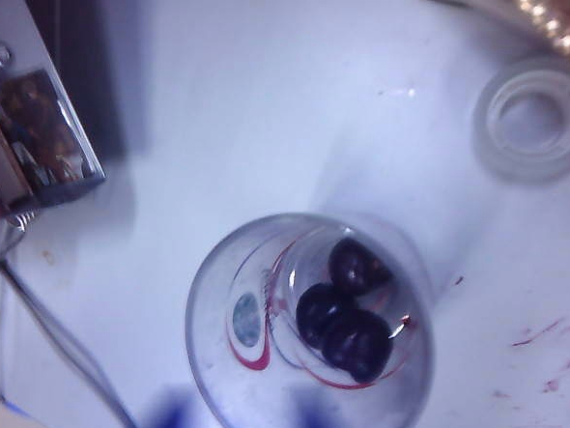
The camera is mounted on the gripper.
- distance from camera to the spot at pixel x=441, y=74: 201 mm
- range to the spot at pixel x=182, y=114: 247 mm
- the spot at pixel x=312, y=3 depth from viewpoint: 219 mm
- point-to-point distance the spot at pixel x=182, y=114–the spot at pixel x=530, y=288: 194 mm
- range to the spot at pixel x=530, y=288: 191 mm
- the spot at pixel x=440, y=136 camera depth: 202 mm
